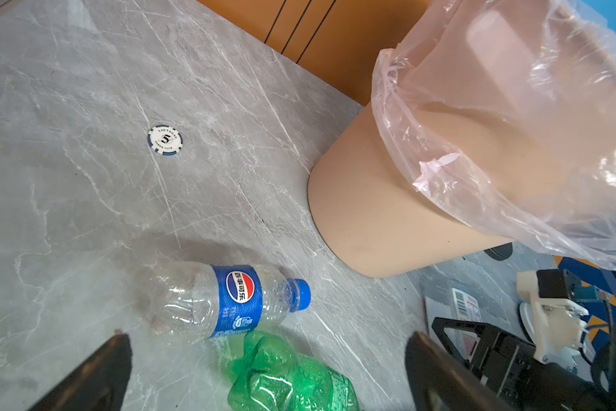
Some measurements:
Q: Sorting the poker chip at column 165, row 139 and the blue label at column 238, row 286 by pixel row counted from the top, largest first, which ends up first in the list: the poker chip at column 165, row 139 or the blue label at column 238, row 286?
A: the blue label
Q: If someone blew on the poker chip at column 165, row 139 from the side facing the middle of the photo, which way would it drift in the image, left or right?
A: left
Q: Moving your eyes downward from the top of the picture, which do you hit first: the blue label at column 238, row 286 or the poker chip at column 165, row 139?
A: the poker chip
